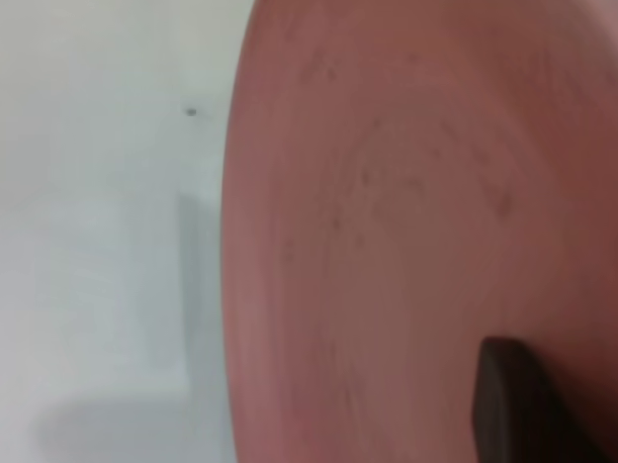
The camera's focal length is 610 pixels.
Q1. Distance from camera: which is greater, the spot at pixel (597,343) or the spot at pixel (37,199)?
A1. Probably the spot at pixel (37,199).

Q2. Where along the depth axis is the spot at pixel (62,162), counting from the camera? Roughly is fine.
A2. Approximately 13 inches.

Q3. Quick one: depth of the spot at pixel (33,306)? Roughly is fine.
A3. 12 inches.

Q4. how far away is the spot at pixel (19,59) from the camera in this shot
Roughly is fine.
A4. Maybe 13 inches.

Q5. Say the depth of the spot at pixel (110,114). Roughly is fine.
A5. 14 inches.

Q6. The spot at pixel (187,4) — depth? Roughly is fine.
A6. About 15 inches.

